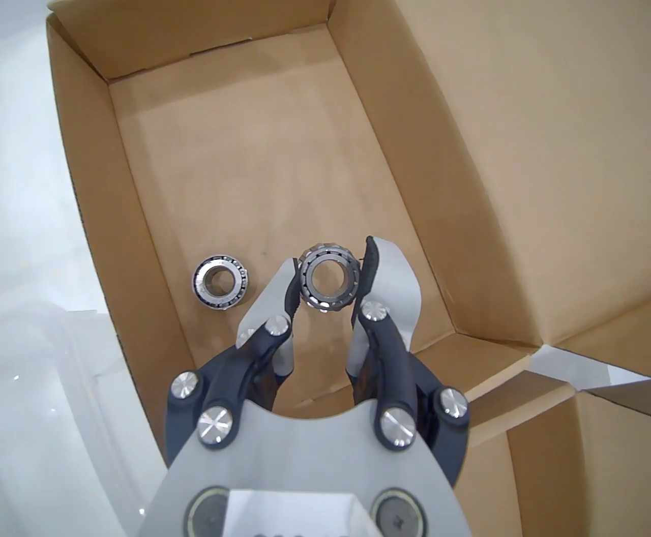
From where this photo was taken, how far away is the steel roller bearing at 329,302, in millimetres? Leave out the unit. 121
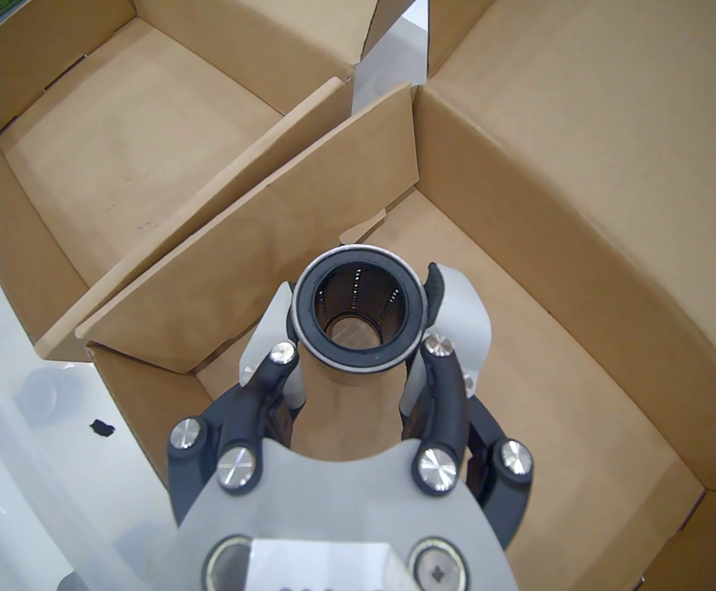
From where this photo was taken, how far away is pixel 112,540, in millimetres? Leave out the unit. 153
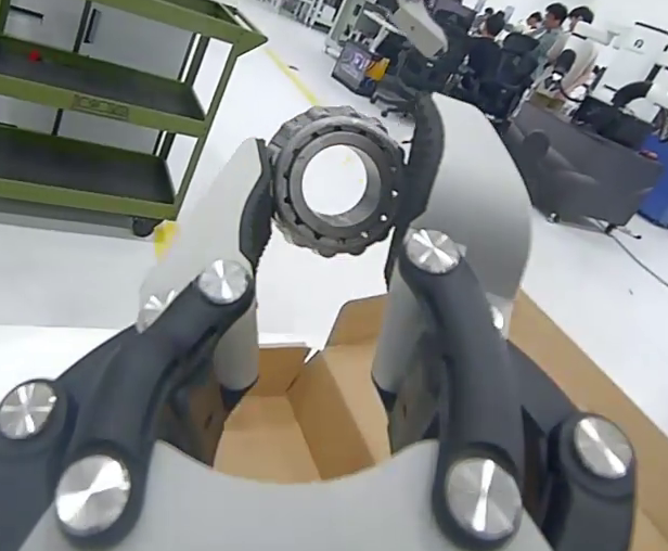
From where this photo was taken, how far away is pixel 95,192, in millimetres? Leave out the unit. 1490
